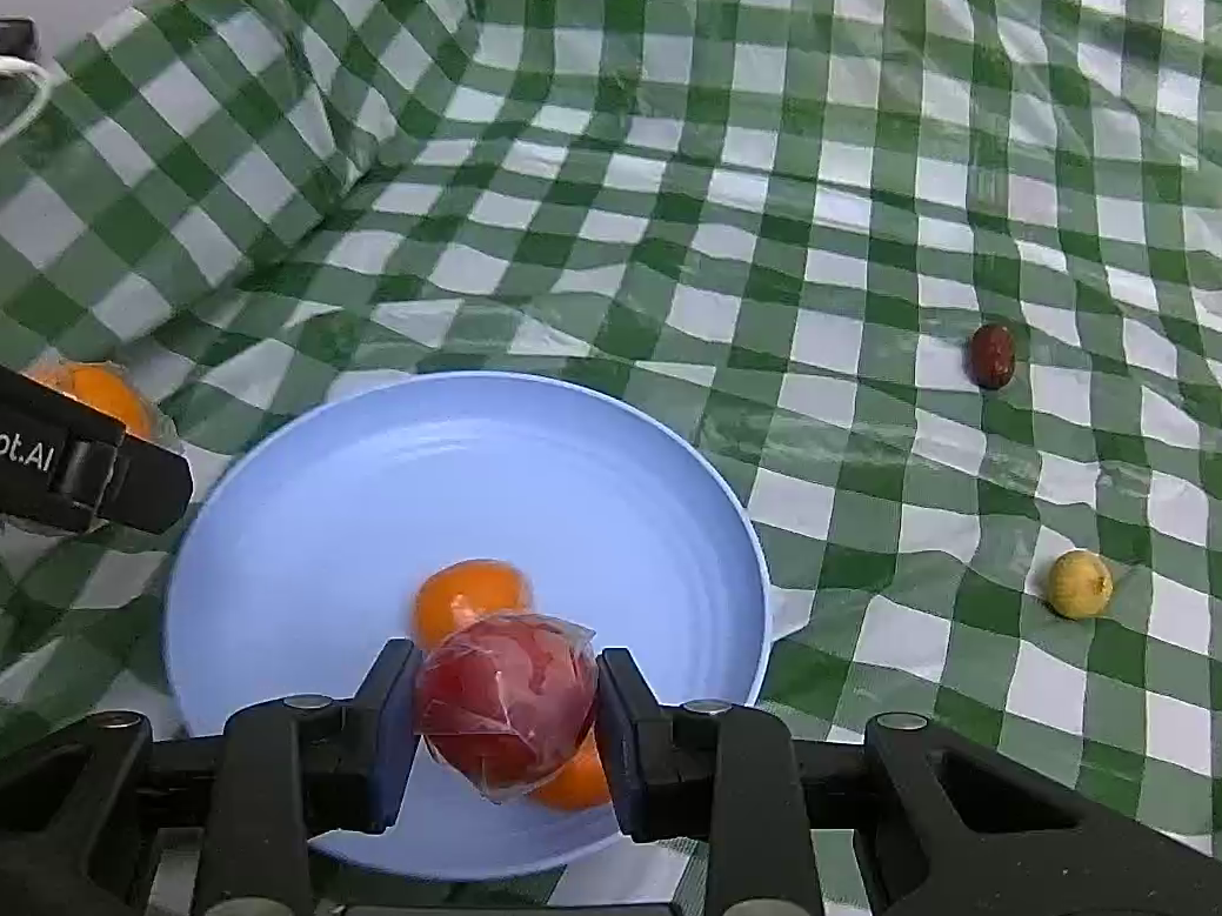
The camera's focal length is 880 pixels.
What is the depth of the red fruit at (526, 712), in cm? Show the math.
True size ≈ 2.7 cm
Opposite edges: (450, 636), (571, 756)
Size in pixels = √((571 - 450)² + (756 - 636)²) = 170 px
Depth = focal length · true size / size in pixels = 880 · 2.7 / 170 = 14.0 cm
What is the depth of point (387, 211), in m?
0.48
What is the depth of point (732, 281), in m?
0.43
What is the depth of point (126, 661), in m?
0.28
